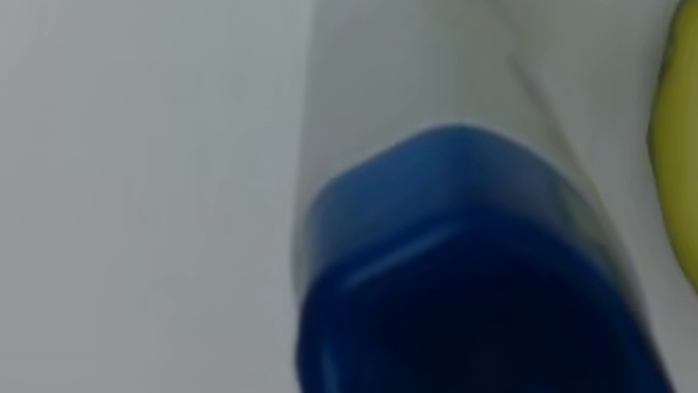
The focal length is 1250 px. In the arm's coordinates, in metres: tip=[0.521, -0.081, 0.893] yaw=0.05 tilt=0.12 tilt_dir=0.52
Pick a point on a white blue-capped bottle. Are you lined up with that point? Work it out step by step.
White blue-capped bottle: at (481, 371)
Spot straight below the gripper: (444, 341)
Error right in the picture ≈ 0.003 m
Error up in the picture ≈ -0.001 m
Picture right, in the arm's axes = (cos(yaw), sin(yaw)) = (cos(0.05), sin(0.05)) = (0.999, 0.050)
Picture up, in the arm's axes = (-sin(yaw), cos(yaw)) = (-0.050, 0.999)
Move = error right * picture right + error up * picture up = 0.003 * (0.999, 0.050) + (-0.001) * (-0.050, 0.999) = (0.003, -0.001) m
Target = tip + move = (0.521, -0.081) + (0.003, -0.001) = (0.524, -0.082) m
Length of the move = sqrt(0.003^2 + (-0.001)^2) = 0.003 m
Lined up (within 0.02 m)? 0.003 < 0.02, so yes
